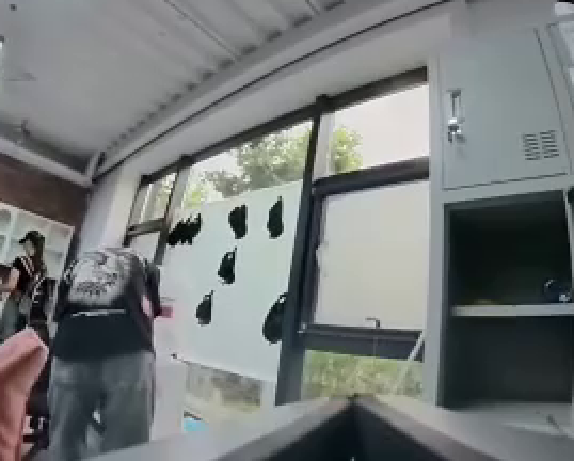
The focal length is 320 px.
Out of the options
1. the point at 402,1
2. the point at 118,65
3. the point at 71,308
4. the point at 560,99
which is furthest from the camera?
the point at 118,65

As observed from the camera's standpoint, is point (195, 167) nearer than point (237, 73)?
No

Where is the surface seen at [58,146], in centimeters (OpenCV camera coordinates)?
(-311.8, -112.7, 397.2)

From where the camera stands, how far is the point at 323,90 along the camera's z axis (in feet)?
6.729

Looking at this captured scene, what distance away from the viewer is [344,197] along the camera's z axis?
1.747m

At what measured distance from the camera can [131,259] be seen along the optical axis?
50.20 inches

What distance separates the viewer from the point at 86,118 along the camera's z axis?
129.07 inches

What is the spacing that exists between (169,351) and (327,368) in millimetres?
826

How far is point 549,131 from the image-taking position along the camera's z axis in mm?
492

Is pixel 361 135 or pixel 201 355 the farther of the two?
pixel 201 355

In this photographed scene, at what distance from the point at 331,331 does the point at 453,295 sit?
3.160 feet

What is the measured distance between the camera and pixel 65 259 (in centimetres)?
375.3

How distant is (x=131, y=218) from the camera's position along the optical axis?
3705 mm

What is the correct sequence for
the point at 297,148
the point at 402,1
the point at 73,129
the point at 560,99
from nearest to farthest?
the point at 560,99, the point at 402,1, the point at 297,148, the point at 73,129

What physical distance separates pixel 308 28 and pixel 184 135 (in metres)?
1.545

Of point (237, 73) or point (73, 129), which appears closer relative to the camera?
point (237, 73)

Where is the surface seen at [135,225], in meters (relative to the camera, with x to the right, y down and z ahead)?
(-1.733, -0.064, 3.605)

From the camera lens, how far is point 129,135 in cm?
350.3

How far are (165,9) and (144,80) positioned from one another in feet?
2.827

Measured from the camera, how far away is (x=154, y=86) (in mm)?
2697

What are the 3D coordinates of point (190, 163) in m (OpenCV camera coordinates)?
(-0.970, -0.671, 3.206)

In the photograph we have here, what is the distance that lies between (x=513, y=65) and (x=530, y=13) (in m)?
0.938

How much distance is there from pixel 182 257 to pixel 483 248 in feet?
8.025
